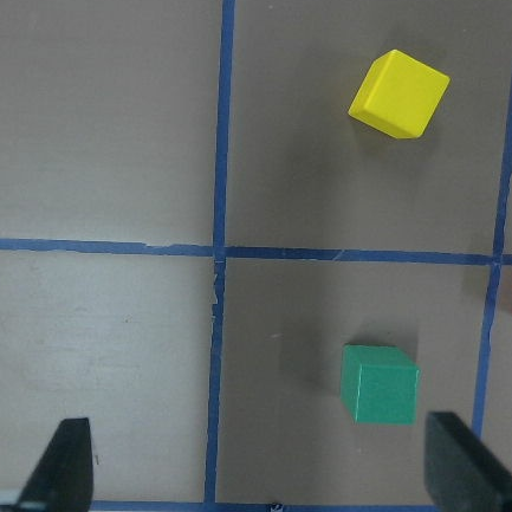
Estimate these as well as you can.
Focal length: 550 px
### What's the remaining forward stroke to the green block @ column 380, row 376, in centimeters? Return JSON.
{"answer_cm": 27.1}

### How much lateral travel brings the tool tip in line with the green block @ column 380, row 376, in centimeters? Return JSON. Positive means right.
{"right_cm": 12.1}

